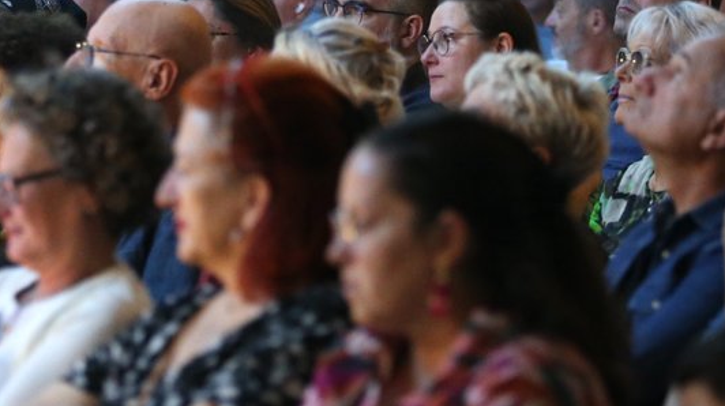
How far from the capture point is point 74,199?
5.68 meters

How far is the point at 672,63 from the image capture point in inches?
261

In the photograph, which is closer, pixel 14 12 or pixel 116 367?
pixel 116 367

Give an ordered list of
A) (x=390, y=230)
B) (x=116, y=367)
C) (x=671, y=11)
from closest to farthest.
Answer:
1. (x=390, y=230)
2. (x=116, y=367)
3. (x=671, y=11)

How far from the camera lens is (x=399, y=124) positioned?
455 cm

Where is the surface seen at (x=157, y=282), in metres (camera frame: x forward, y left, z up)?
(7.30, 0.36, -0.14)

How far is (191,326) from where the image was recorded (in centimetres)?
521

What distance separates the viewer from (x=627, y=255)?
6654 millimetres

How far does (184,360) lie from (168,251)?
230cm

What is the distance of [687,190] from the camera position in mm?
6566

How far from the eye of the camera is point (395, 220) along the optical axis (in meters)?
4.39

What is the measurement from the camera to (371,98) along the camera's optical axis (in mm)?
7108

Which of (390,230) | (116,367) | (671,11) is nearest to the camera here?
(390,230)

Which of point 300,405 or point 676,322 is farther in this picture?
point 676,322

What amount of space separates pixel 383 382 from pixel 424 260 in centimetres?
22

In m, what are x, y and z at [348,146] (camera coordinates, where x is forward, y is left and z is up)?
(5.11, 0.02, 0.07)

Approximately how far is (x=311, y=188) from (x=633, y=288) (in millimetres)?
1602

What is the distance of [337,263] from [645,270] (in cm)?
175

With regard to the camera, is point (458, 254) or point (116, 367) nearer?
point (458, 254)

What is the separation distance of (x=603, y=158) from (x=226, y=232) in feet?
6.04

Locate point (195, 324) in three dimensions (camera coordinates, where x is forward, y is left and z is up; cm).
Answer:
(520, 21, -15)

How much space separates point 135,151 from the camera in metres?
5.76

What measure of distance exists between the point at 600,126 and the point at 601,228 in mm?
1744
